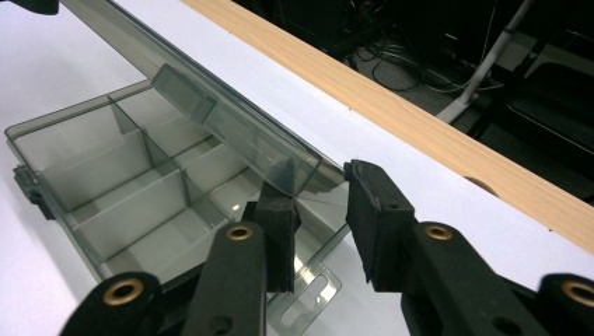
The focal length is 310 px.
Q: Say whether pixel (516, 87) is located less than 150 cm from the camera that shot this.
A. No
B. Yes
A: B
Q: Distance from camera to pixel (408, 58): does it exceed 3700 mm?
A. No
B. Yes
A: A
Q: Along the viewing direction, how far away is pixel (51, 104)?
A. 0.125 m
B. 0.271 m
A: B
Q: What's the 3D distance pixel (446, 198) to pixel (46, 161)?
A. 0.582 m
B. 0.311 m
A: B
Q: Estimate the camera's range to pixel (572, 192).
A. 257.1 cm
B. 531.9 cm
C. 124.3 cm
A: C
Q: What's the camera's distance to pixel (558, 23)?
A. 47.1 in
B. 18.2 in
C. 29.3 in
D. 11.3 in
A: C
